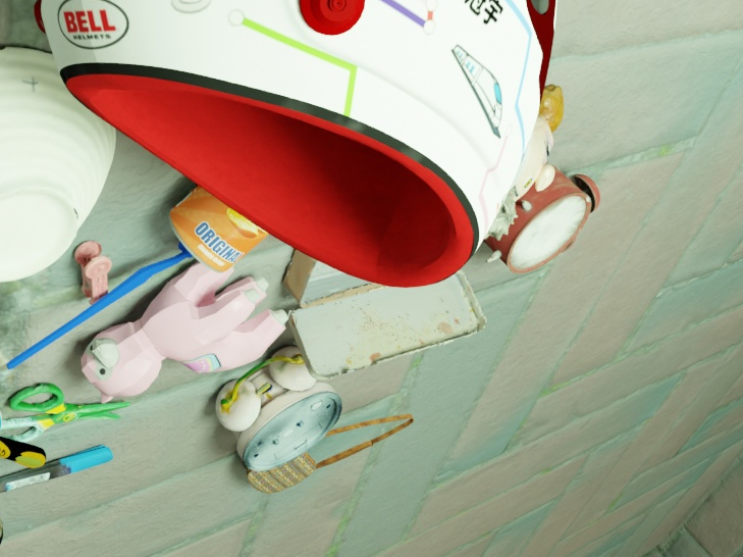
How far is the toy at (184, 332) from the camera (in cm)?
77.5
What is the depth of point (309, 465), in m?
1.021
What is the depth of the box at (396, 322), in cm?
88.9
